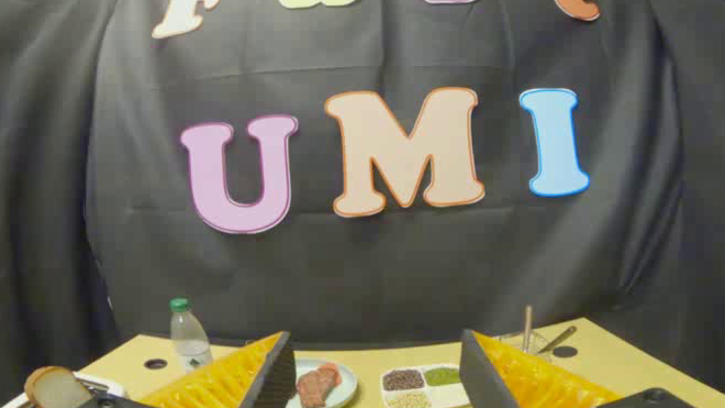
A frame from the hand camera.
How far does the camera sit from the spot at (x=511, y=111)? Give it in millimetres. 831 millimetres.
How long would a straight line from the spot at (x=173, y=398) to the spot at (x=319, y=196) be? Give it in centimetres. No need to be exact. 77 centimetres.
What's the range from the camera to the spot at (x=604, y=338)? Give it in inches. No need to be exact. 26 inches.
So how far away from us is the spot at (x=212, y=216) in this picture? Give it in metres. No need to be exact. 0.86 metres.
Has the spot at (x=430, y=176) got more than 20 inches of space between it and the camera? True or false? True.
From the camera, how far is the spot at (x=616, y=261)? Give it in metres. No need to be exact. 0.81 metres.
